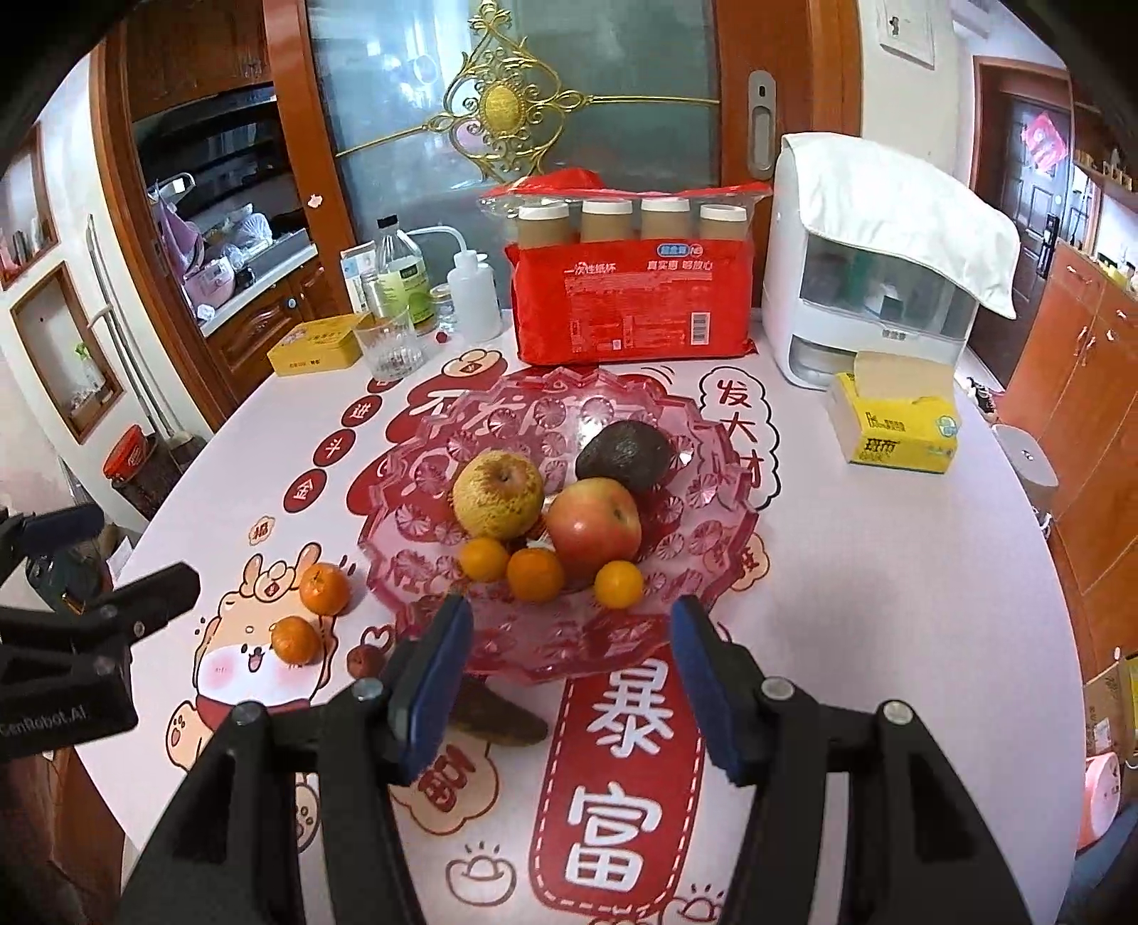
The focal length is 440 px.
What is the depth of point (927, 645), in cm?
24.0
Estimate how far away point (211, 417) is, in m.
1.036
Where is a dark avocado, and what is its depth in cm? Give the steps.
Position in the image: (634, 454)
Opposite edges: (586, 444), (669, 465)
Size in pixels = sqrt((669 - 586)**2 + (465 - 444)**2) = 86 px
Real size ~ 6.5 cm
Distance = focal length * real size / size in pixels = 440 * 6.5 / 86 = 33.3 cm
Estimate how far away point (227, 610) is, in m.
0.315
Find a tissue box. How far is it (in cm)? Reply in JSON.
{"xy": [902, 428], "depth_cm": 32.7}
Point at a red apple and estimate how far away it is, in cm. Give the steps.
Position in the image: (590, 521)
Opposite edges: (552, 543), (636, 507)
Size in pixels = sqrt((636 - 552)**2 + (543 - 507)**2) = 91 px
Real size ~ 6.2 cm
Distance = focal length * real size / size in pixels = 440 * 6.2 / 91 = 30.0 cm
